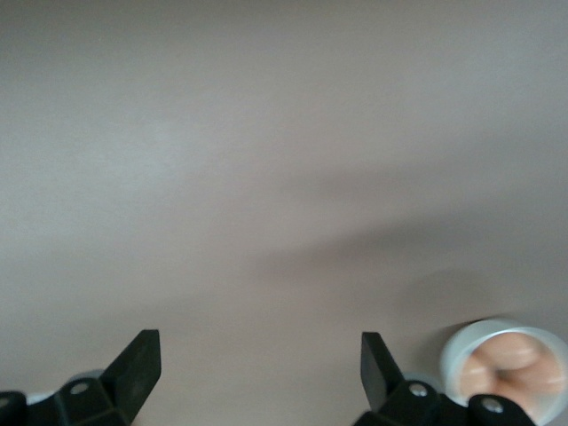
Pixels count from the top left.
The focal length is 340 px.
[request] Where does the orange-brown egg at (545, 376) sit laterally compared with the fingertips, in millimeters?
[reply] right: 271 millimeters
[request] What's the approach distance from the fingertips to the orange-brown egg at (545, 376), in millimeters?
[reply] 160 millimeters
[request] State the up/down offset of the orange-brown egg at (545, 376) from the gripper's pointing line in the tool frame. Give it in millimeters.
[reply] down: 122 millimeters
